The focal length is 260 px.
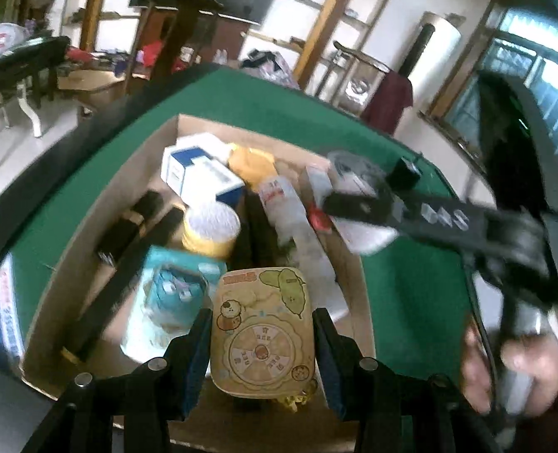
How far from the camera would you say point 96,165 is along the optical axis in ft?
0.659

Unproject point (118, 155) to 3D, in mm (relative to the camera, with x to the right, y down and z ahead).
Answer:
(-164, -79, 222)

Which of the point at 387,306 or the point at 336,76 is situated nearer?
the point at 387,306

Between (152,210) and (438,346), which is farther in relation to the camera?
(438,346)

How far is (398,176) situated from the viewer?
1.397 feet

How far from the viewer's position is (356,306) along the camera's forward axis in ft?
0.589

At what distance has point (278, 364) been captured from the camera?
0.087 meters

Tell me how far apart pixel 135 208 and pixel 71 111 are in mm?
2105

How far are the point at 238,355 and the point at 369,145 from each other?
1.909 ft

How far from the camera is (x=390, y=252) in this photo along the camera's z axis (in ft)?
0.953

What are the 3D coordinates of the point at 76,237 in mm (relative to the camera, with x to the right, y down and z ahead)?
(-117, 3, 114)

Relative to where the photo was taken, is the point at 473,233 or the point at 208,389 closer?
the point at 473,233

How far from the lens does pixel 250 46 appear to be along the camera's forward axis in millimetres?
1741

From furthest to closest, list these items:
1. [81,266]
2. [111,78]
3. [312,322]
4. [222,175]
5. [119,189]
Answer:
[111,78] > [222,175] > [119,189] > [81,266] > [312,322]

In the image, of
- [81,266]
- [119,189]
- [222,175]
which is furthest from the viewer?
[222,175]

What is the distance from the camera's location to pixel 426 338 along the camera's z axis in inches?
8.59

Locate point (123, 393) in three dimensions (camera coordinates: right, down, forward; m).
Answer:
(-0.047, 0.051, 0.055)

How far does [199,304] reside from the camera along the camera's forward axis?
128 mm

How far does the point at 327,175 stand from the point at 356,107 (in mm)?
1167

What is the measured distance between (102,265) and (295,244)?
138 millimetres

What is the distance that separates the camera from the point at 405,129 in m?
1.885

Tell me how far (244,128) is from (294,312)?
32.8 cm

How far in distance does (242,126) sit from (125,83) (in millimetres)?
649
